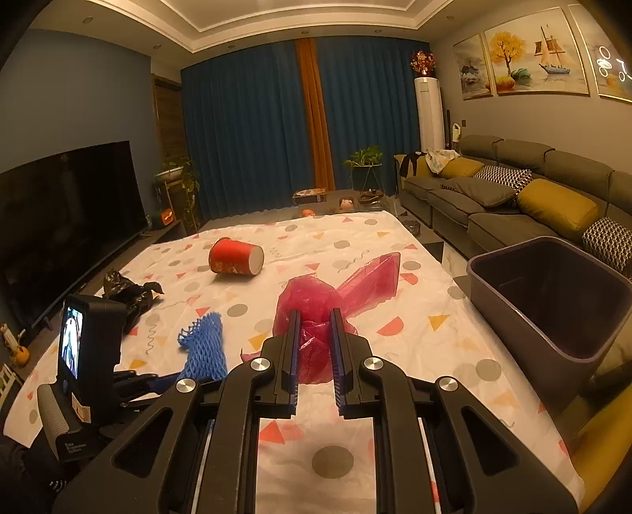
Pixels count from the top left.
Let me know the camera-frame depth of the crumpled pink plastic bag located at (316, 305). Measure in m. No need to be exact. Roughly 0.12 metres from the viewpoint.
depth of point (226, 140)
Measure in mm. Estimated at 2844 millimetres.
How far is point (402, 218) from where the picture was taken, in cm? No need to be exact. Depth: 122 centimetres.
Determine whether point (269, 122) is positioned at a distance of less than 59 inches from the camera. nope
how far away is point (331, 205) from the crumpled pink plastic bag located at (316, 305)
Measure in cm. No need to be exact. About 153 centimetres apart.
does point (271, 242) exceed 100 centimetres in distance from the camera nope
